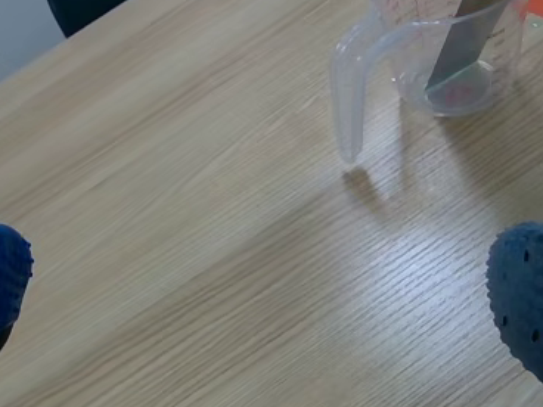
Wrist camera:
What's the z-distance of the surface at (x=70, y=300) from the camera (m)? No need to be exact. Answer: 0.39 m
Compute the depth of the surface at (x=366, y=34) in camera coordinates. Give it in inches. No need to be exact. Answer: 14 in
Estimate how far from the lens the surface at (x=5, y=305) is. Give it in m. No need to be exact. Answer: 0.10 m
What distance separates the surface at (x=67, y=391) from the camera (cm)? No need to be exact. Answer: 34 cm
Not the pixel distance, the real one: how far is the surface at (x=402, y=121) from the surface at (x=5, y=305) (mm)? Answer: 346 mm
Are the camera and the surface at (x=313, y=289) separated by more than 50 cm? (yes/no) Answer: no
